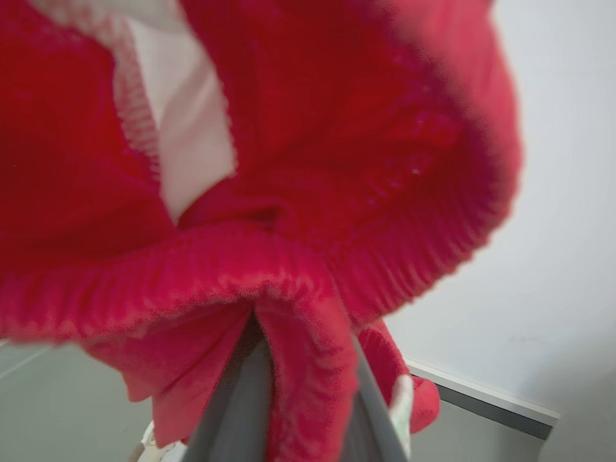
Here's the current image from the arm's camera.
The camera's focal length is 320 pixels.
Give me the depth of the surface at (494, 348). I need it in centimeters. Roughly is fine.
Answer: about 55cm
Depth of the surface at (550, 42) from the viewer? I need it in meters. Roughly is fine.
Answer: about 0.38m
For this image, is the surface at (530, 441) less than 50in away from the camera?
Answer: yes
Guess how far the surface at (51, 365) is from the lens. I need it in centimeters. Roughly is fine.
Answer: about 73cm
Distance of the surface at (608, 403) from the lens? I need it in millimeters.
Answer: about 343mm
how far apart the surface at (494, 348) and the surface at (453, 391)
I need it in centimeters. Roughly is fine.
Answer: about 14cm
